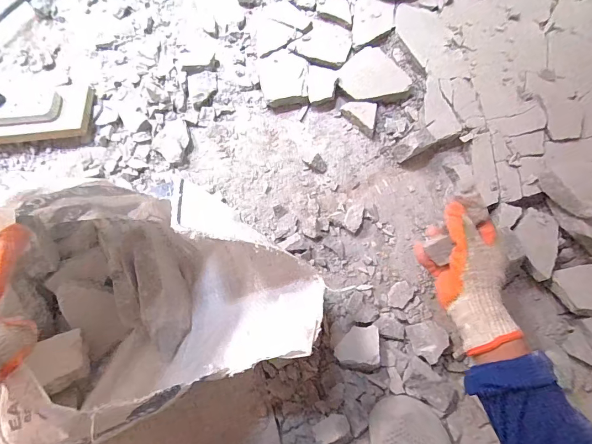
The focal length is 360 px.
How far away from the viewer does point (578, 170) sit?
0.58 meters

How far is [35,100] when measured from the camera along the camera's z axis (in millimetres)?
608

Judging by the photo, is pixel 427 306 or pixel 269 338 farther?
pixel 427 306

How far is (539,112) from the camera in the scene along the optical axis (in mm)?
620

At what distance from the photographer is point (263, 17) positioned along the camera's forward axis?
694 millimetres

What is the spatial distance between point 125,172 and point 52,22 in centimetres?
37.0

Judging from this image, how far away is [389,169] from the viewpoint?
2.096 ft

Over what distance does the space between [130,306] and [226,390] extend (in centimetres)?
18.5

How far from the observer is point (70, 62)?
0.69m

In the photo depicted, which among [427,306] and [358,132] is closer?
[427,306]

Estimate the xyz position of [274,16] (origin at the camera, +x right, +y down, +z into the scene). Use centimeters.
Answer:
(-4.0, -38.9, 68.7)

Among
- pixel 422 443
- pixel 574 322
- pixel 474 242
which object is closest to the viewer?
pixel 474 242

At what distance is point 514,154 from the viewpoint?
0.61 meters

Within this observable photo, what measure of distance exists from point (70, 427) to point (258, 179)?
445 millimetres

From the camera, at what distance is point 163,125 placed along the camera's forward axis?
644 millimetres

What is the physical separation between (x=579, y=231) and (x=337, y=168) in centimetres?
39.0

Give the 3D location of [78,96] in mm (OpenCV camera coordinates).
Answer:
(-398, -230, 666)

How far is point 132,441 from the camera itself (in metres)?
0.52

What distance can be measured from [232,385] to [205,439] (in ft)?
0.27

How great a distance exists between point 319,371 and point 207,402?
168 millimetres

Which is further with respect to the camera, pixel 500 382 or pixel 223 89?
pixel 223 89

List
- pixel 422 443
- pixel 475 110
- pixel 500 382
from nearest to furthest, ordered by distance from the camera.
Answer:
pixel 500 382, pixel 422 443, pixel 475 110

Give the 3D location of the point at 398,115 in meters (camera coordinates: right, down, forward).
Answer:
(0.187, -0.194, 0.653)
